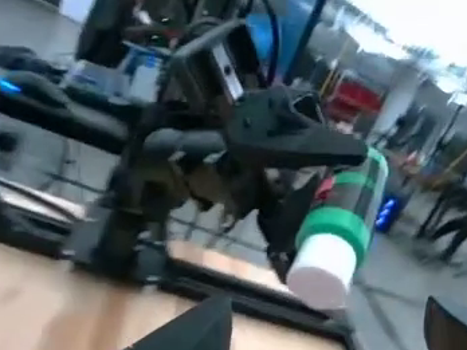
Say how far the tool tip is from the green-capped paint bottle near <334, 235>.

8.9 cm.

